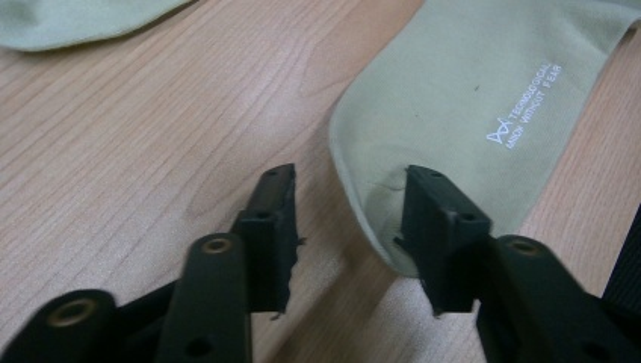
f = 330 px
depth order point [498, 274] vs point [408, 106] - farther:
Point [408, 106]
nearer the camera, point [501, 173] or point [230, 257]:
Point [230, 257]
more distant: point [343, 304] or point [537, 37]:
Point [537, 37]
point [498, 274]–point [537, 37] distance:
13 centimetres
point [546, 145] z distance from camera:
13 centimetres
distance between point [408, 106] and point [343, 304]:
8 centimetres
